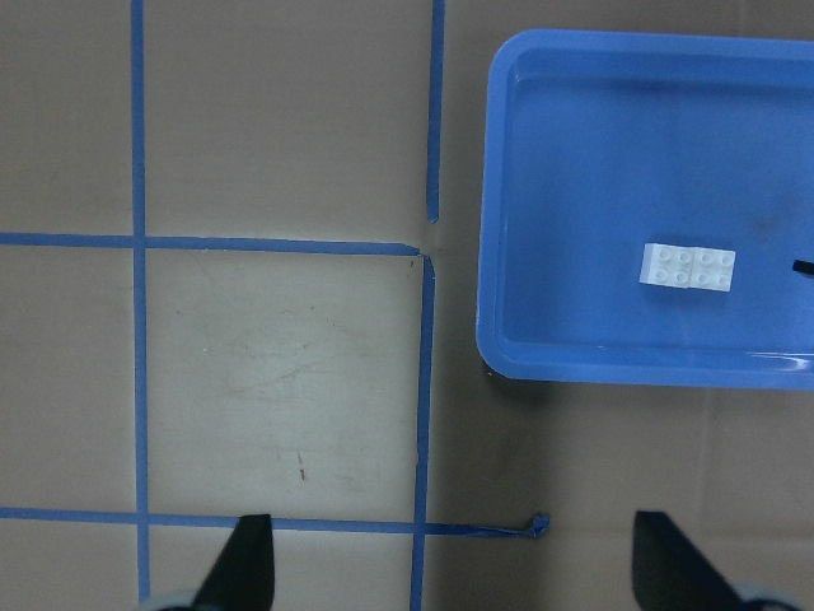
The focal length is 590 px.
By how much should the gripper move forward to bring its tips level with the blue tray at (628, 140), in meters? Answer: 0.330 meters
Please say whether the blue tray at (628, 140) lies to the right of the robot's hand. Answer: yes
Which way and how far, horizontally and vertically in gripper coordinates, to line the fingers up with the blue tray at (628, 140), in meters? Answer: 0.163 meters right / 0.158 meters up
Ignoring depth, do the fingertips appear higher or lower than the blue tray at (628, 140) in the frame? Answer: lower
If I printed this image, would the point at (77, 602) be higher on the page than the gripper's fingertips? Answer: no
